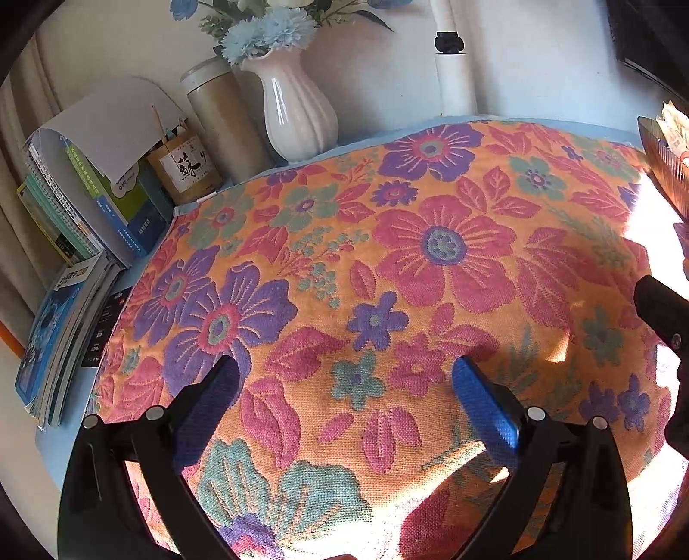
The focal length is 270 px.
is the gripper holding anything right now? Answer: no, nothing between its fingers
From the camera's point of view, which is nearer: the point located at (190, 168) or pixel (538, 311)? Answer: Pixel (538, 311).
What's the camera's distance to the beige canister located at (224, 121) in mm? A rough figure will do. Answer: Close to 277 millimeters.
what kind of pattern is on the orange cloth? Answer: flowers and leaves
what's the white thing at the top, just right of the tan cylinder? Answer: a vase with flowers in it
